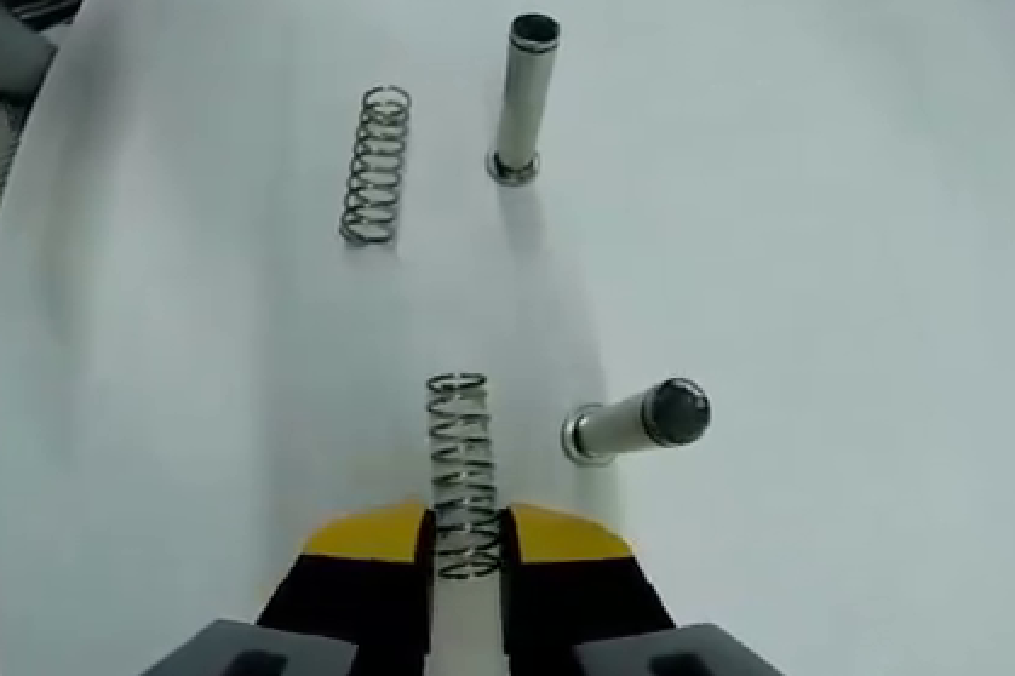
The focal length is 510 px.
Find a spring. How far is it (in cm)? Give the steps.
Location: (463, 471)
Edges: (432, 478), (492, 475)
Size in pixels = sqrt((492 - 432)^2 + (478 - 475)^2) = 60 px
True size ≈ 1.6 cm
Distance = focal length * true size / size in pixels = 510 * 1.6 / 60 = 13.6 cm
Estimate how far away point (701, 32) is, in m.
0.19
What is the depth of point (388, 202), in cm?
15.3
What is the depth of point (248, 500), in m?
0.12
